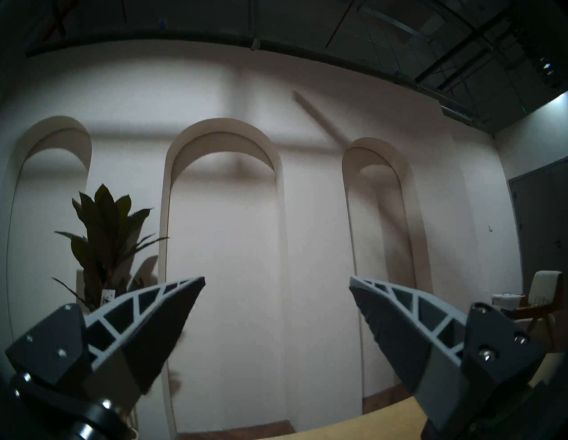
In terms of distance to the camera, between the spot at (78, 266) and the spot at (471, 288) the larger belongs to the spot at (471, 288).
Relative to the camera, the spot at (338, 415) sits at a depth of 4.2 ft.
From the lens, the spot at (225, 407) is about 4.2 ft away.
In this image, the depth of the spot at (339, 175) is roughly 5.6 ft.
The distance from the camera to the spot at (223, 404) comes out to 4.2 ft.
The distance between the lens and the spot at (98, 163) is 3.9 ft.
